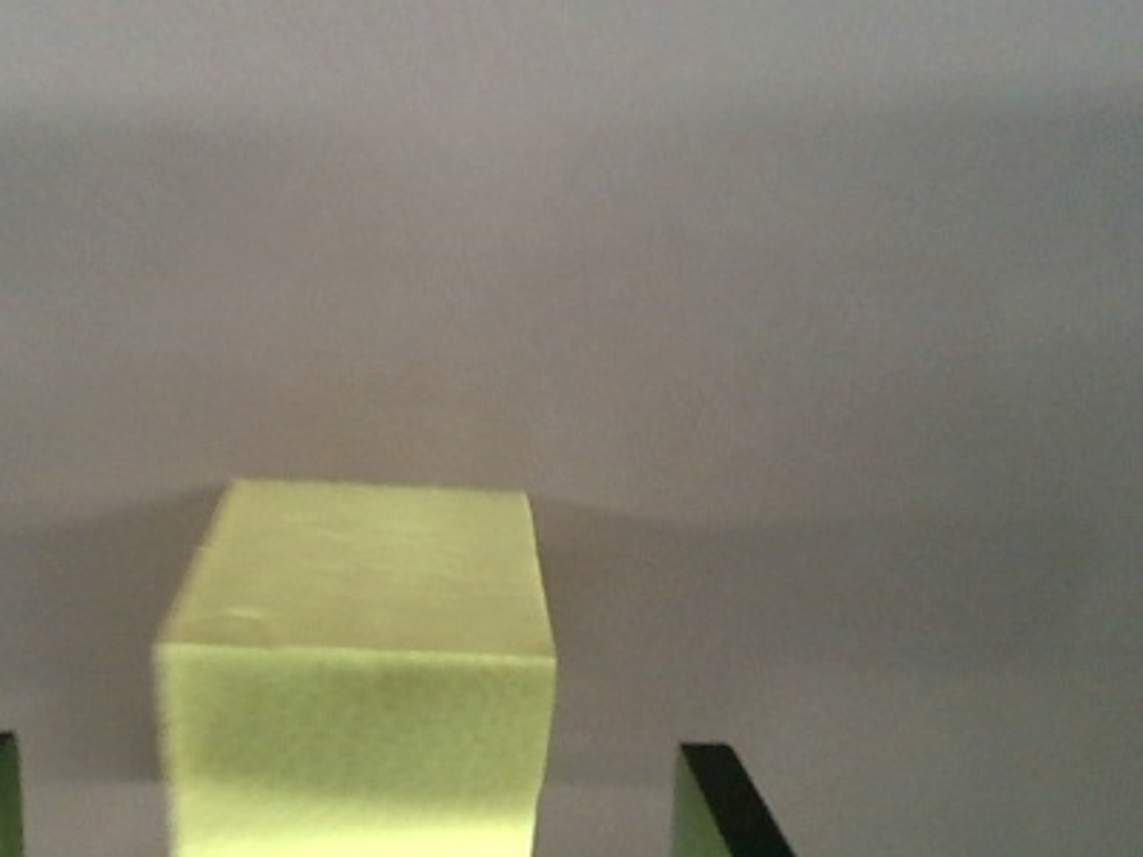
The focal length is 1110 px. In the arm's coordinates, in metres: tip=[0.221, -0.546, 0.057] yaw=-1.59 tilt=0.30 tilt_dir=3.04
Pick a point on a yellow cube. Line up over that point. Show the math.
Yellow cube: pixel (350, 752)
Where the gripper would land: (352, 770)
Offset right in the image: about 0.000 m
Offset up in the image: about 0.003 m
Image right, in the arm's axes = (cos(yaw), sin(yaw)) = (cos(-1.59), sin(-1.59)) = (-0.019, -1.000)
Image up, in the arm's axes = (-sin(yaw), cos(yaw)) = (1.000, -0.019)
Move = offset right * image right + offset up * image up = 0.000 * (-0.019, -1.000) + 0.003 * (1.000, -0.019) = (0.003, 0.000) m
New position = tip + move = (0.221, -0.546) + (0.003, 0.000) = (0.224, -0.546) m
Length of the move = sqrt(0.003^2 + 0.000^2) = 0.003 m
Lined up before the move (within 0.02 m)? 0.003 < 0.02, so yes
